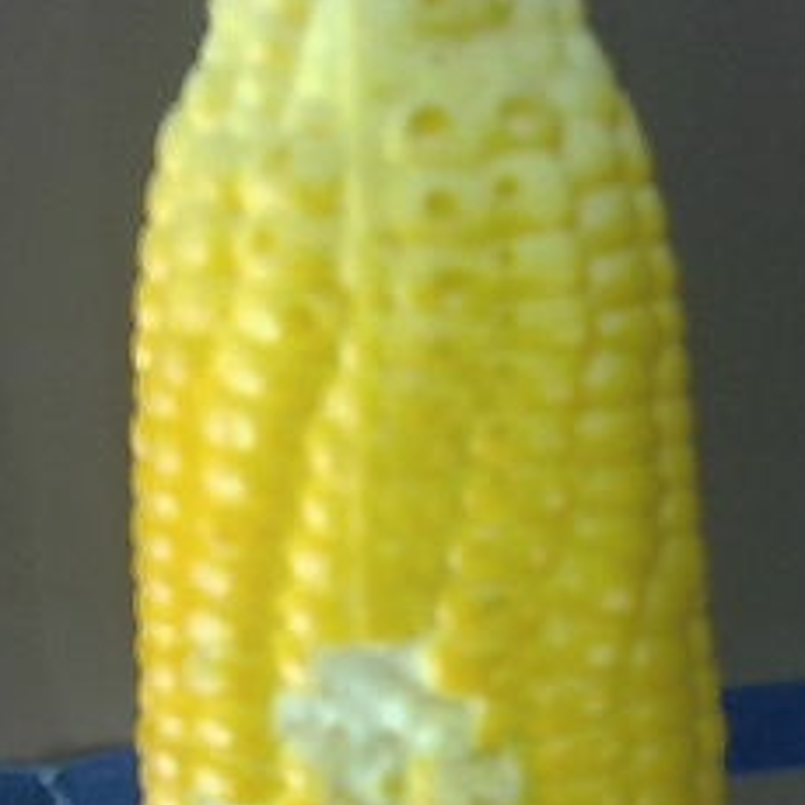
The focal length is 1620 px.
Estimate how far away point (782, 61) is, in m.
0.154
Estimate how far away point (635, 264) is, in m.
0.116
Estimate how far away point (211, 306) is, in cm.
11.5
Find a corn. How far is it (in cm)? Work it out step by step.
Pixel: (432, 733)
Opposite edges: (138, 503), (694, 482)
Size in pixels = sqrt((694 - 138)^2 + (503 - 482)^2) = 556 px
True size ≈ 4.2 cm
Distance from the camera = focal length * true size / size in pixels = 1620 * 4.2 / 556 = 12.2 cm
